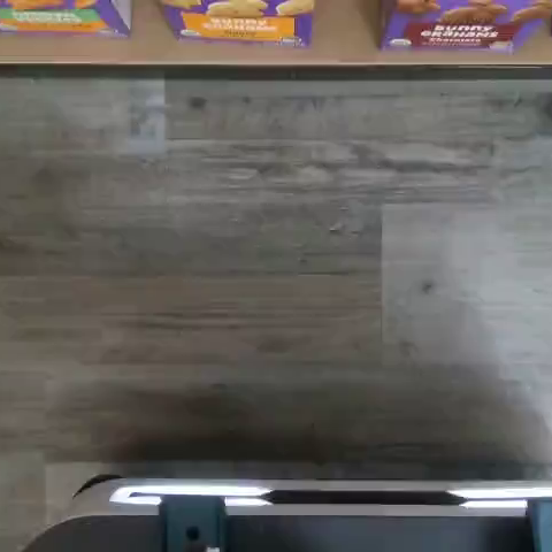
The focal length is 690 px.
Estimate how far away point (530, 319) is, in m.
0.79
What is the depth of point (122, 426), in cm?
80.0
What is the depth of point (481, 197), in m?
0.79
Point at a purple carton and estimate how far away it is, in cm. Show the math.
Pixel: (275, 22)
Endpoints: (169, 23), (312, 23)
Size in the image = 312 - 169 = 143 px
True size ≈ 13.8 cm
Depth = focal length * true size / size in the image = 690 * 13.8 / 143 = 66.6 cm
